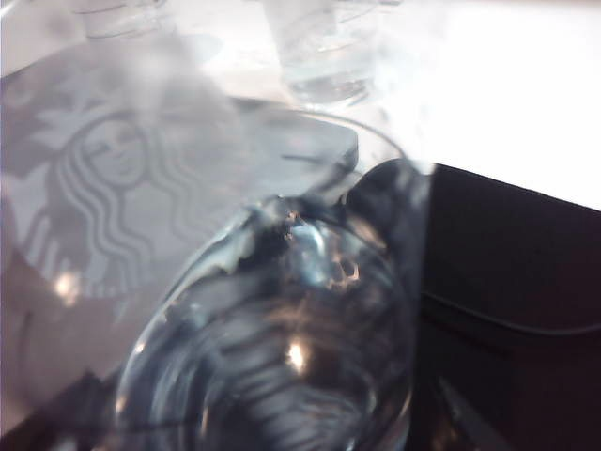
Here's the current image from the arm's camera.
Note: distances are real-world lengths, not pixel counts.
point-to-point distance the spot at pixel x=529, y=418–the spot at pixel x=476, y=345 ... 1.0 inches
the spot at pixel x=481, y=80 distance to camera ... 11.0 inches
point-to-point distance the spot at pixel x=481, y=276–the spot at pixel x=485, y=330 ... 0.9 inches
